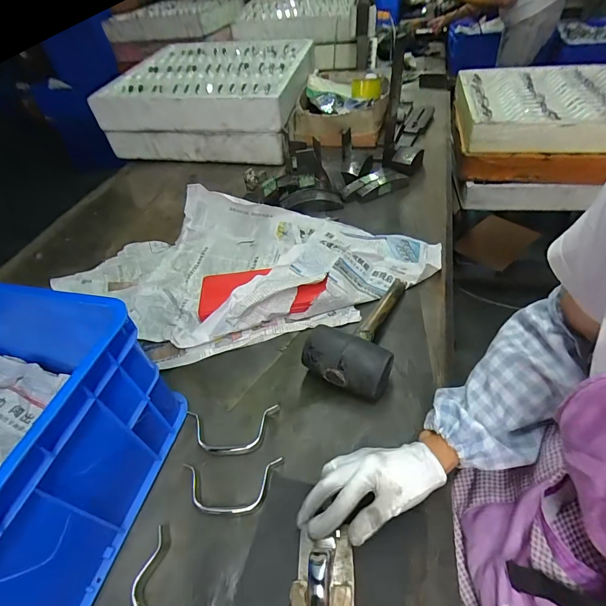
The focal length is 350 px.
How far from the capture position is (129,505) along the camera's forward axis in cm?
41.7

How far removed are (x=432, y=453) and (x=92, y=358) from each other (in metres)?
0.36

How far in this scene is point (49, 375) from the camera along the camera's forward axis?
20.57 inches

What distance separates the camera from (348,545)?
0.34 meters

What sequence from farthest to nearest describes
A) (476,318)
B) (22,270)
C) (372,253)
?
(476,318), (22,270), (372,253)

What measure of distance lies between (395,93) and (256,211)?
46.9 cm

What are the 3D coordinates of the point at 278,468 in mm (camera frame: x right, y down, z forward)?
(-30, 206, 442)

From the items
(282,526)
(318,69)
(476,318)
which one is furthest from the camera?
(476,318)

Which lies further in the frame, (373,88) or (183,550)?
(373,88)

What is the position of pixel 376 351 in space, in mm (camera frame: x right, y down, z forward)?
(98, 64, 472)

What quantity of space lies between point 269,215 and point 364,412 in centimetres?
44.3

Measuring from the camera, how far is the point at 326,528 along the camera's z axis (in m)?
0.34

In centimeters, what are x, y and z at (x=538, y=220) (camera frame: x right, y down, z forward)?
(109.2, -38.1, 164.3)

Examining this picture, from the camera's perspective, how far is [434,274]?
2.131 feet

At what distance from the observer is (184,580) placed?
37.4 cm

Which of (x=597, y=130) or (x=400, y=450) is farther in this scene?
(x=597, y=130)

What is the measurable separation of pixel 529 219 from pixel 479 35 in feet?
4.53

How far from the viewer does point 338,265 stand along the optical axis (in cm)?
62.4

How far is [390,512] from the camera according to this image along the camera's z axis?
0.35m

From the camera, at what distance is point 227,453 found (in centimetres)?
45.0

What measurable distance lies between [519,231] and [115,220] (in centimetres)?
166.7

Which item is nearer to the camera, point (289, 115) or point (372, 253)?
point (372, 253)

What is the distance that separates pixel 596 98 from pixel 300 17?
1176 mm
